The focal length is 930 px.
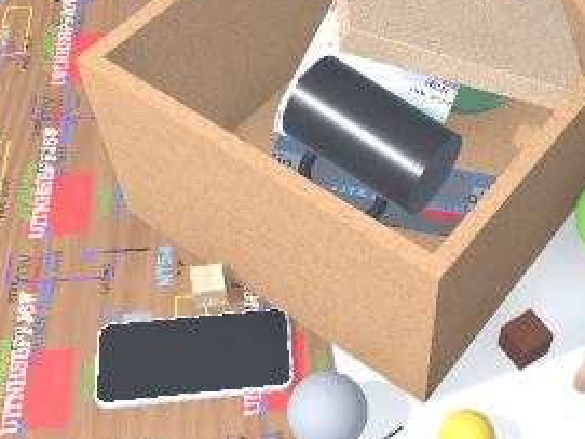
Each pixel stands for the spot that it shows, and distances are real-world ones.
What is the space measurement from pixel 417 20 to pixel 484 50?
57mm

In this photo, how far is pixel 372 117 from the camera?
2.117ft

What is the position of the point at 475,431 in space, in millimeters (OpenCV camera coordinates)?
(125, 145, 621)

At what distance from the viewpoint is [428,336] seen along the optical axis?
600mm

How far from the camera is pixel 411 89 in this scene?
0.754 metres

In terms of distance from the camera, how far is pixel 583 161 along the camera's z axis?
0.709m

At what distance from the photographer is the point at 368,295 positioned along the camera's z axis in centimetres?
61.8

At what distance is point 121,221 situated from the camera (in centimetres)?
79.9

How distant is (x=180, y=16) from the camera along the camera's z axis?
0.712 metres

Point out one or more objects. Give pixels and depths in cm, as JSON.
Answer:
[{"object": "ball", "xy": [467, 437], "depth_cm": 62.0}, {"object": "phone", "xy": [193, 357], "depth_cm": 70.8}, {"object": "mug", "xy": [370, 137], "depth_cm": 64.3}]

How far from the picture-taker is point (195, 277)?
731 mm

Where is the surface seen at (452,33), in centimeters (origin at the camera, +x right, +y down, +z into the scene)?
(12.4, -14.4, 72.2)
